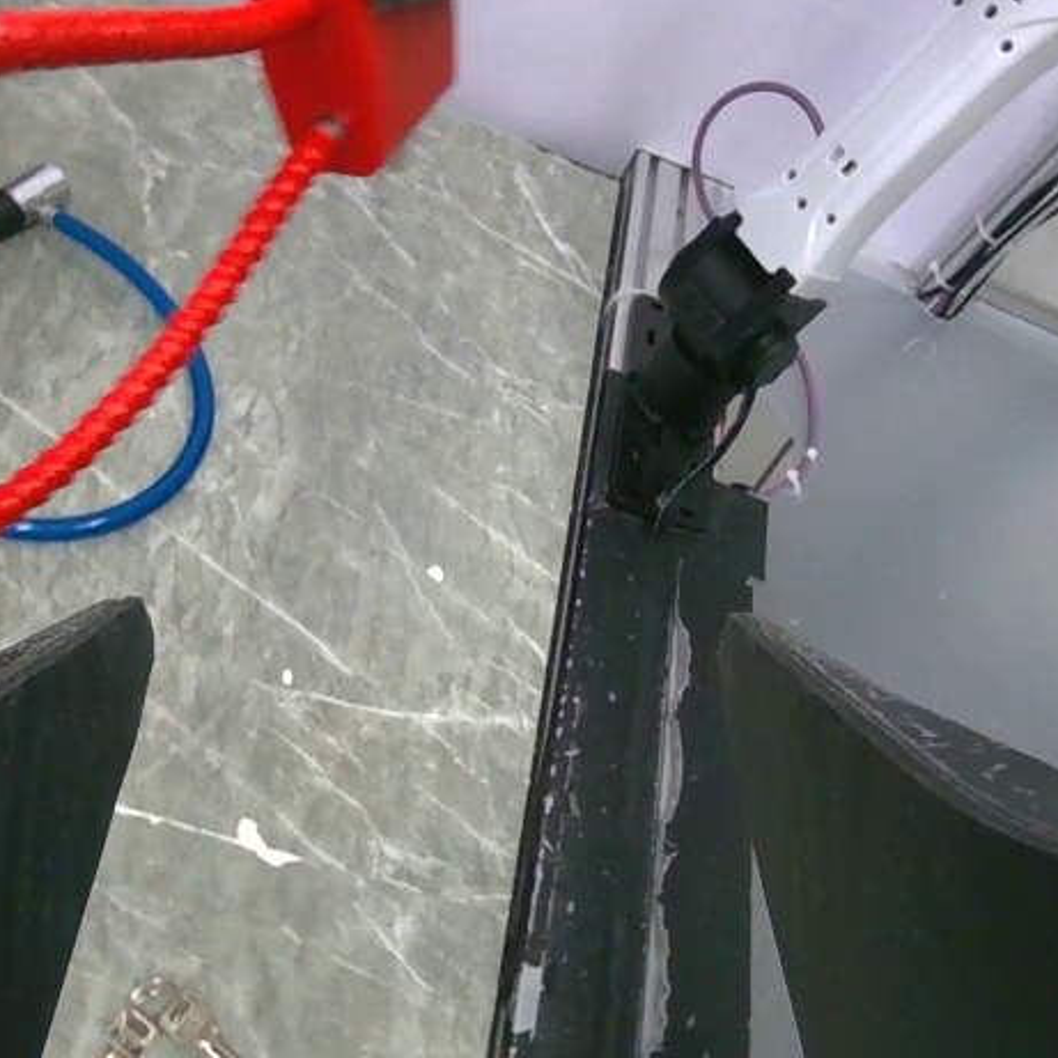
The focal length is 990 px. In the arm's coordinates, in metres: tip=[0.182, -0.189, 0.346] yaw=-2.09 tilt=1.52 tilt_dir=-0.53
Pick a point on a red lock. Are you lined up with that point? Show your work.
Red lock: pixel (359, 69)
Going straight down, the gripper lands at: (233, 1006)
Error right in the image ≈ -0.025 m (as if seen from straight overhead; perspective puts the point's pixel right of the landing spot)
Error up in the image ≈ 0.060 m
Image right, in the arm's axes = (cos(yaw), sin(yaw)) = (cos(-2.09), sin(-2.09)) = (-0.496, -0.868)
Image up, in the arm's axes = (-sin(yaw), cos(yaw)) = (0.868, -0.496)
Move = error right × image right + error up × image up = -0.025 × (-0.496, -0.868) + 0.060 × (0.868, -0.496) = (0.064, -0.008) m
Goal = tip + move = (0.182, -0.189) + (0.064, -0.008) = (0.246, -0.197) m
Distance to move = √(0.064² + (-0.008)²) = 0.064 m
Lined up (within 0.02 m)? 0.064 ≥ 0.02, so no
